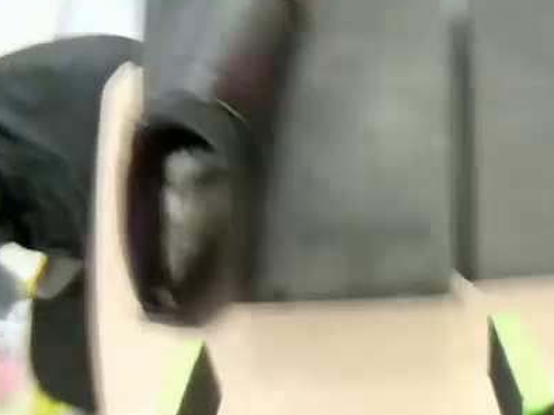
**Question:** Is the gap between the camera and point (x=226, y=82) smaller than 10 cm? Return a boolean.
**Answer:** False

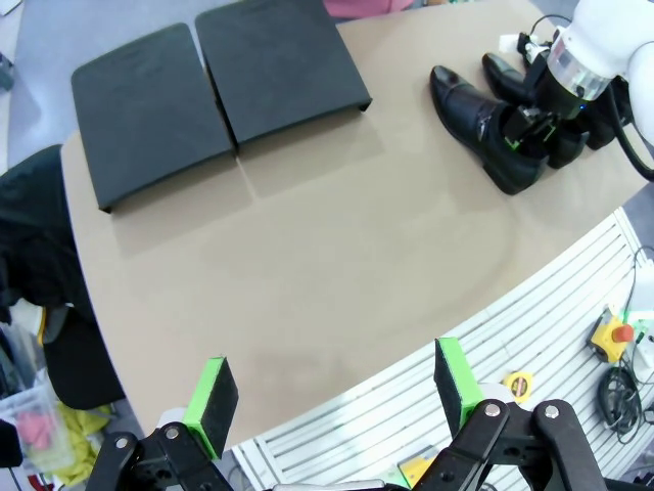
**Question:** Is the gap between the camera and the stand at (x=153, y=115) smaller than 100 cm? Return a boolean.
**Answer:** True

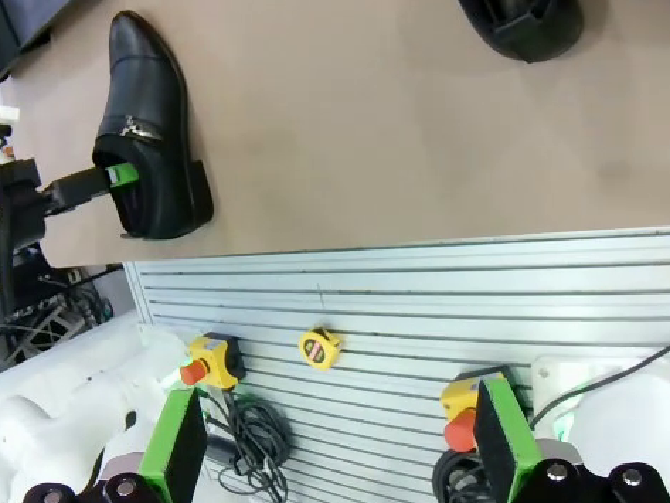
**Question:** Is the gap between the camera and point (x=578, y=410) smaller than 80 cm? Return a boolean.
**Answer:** True

